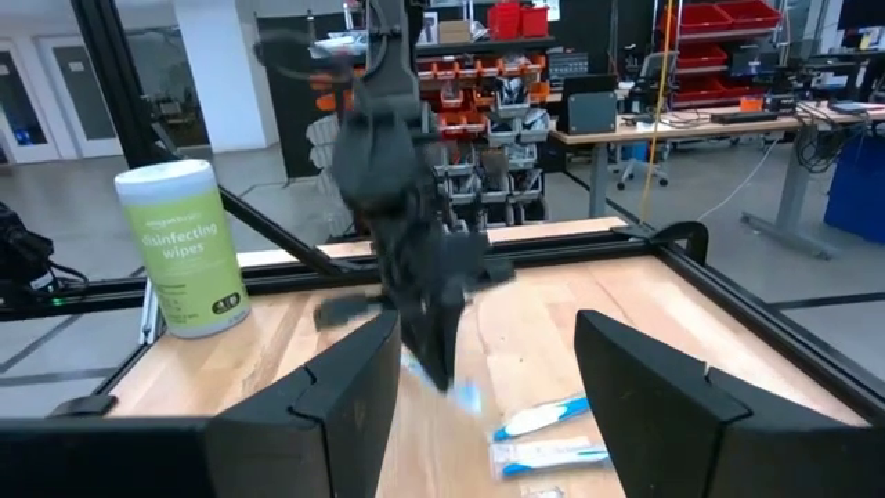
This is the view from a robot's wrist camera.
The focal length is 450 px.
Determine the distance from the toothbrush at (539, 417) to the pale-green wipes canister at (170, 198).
46.4 centimetres.
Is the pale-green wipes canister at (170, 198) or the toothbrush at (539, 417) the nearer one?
The toothbrush.
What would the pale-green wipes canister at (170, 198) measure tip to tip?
21.8 centimetres.
